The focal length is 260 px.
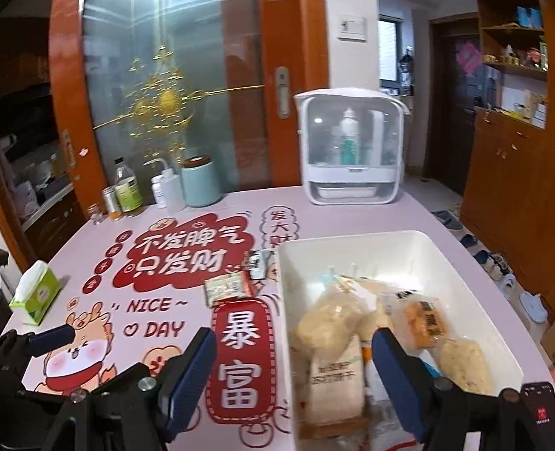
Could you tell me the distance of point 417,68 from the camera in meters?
2.472

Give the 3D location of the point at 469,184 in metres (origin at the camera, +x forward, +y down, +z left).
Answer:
(1.764, -0.413, -1.615)

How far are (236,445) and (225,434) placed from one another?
1.8 centimetres

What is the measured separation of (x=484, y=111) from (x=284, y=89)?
180.7cm

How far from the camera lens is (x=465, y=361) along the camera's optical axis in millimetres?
197

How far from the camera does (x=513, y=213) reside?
1279 millimetres

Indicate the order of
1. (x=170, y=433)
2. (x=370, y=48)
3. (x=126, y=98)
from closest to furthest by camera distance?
(x=170, y=433), (x=370, y=48), (x=126, y=98)

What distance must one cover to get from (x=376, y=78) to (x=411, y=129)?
9.029 feet

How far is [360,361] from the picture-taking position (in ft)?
0.762

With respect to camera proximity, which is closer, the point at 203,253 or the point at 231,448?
the point at 231,448

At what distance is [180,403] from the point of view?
6.6 centimetres

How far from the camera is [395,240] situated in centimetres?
39.2

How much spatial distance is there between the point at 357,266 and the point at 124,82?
88.0cm

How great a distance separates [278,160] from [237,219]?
27.0 centimetres

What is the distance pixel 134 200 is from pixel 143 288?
0.415 metres

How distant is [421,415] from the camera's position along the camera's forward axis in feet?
0.177

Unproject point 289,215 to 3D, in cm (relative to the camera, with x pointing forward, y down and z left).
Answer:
(65.4, -2.5, -2.9)

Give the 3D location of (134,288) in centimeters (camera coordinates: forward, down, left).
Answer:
(45.6, 11.7, 28.9)

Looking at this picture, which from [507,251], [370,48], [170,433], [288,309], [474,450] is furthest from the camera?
[507,251]

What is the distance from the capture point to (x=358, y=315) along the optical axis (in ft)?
0.899

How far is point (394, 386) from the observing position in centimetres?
7.6

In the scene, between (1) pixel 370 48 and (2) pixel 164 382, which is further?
(1) pixel 370 48

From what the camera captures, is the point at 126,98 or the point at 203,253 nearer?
the point at 203,253
